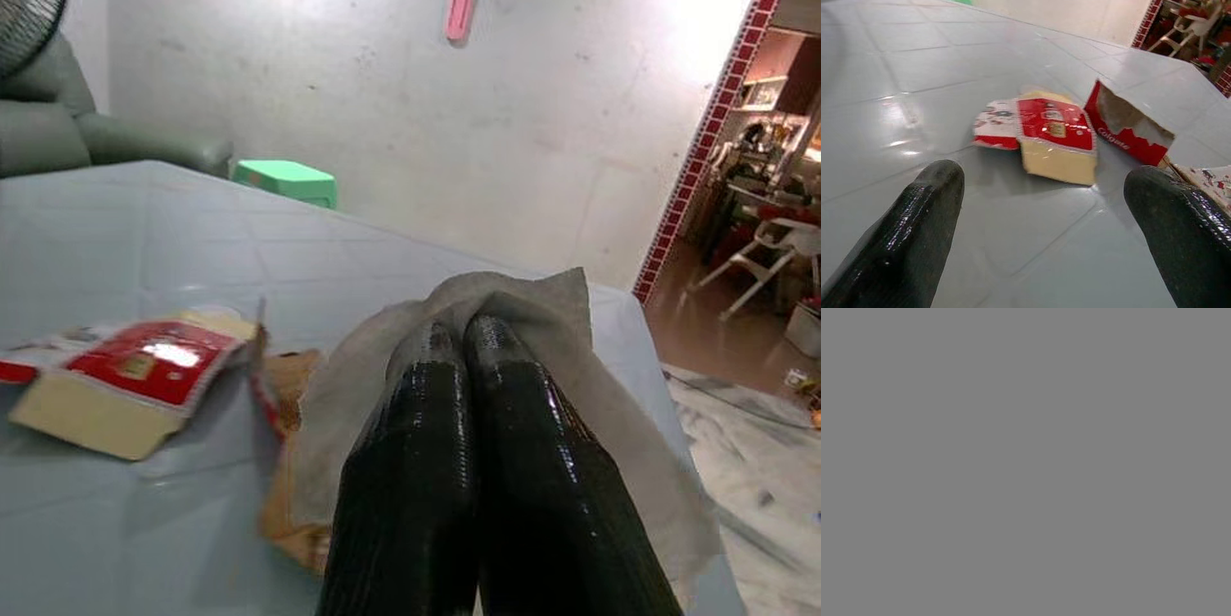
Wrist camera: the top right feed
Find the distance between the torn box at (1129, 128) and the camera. 25.4 centimeters.
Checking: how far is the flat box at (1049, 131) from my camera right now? 23.9 centimeters.
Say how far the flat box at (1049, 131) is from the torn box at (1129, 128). 8.1 centimeters.
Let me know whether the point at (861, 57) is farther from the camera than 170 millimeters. Yep.
